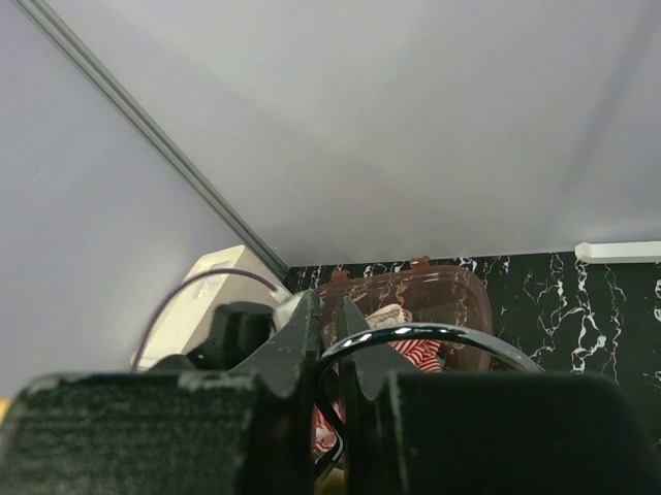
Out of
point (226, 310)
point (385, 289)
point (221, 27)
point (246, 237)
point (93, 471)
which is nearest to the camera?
point (93, 471)

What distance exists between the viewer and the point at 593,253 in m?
0.69

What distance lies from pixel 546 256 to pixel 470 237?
14.4 cm

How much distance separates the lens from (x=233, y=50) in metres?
0.65

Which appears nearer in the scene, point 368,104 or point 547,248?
point 368,104

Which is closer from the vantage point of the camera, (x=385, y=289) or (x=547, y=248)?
(x=547, y=248)

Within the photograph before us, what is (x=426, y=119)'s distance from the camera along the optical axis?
2.079ft

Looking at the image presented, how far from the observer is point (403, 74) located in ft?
1.93

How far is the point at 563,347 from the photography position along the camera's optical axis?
2.095 ft

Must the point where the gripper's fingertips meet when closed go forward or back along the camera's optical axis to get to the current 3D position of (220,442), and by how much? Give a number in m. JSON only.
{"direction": "back", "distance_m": 0.113}

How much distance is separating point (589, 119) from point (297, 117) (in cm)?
44.9

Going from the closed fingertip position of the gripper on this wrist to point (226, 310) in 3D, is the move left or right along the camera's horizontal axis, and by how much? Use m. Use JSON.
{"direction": "left", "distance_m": 0.121}

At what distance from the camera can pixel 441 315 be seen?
2.608 feet

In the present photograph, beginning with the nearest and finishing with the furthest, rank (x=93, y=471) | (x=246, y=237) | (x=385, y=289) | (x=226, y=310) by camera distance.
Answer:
(x=93, y=471), (x=226, y=310), (x=385, y=289), (x=246, y=237)

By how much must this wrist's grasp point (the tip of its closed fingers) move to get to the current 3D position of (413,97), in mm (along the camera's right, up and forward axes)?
(122, 254, 462)

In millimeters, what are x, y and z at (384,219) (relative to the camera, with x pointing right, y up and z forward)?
(105, 69, 852)

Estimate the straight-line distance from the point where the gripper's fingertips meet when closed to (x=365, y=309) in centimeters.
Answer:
76.7

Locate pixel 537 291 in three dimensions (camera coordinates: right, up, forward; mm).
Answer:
(366, -71, 726)

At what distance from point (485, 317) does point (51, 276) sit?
2.438 ft

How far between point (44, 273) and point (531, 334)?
846 mm

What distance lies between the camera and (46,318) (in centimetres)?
69.9

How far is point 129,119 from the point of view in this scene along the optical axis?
2.727ft

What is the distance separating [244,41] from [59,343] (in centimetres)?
60.9

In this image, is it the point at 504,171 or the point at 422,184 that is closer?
the point at 504,171

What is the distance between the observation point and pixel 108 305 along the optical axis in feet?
2.56

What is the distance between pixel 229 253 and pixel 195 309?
0.14 meters

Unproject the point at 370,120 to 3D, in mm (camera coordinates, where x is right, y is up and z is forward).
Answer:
(59, 218, 668)
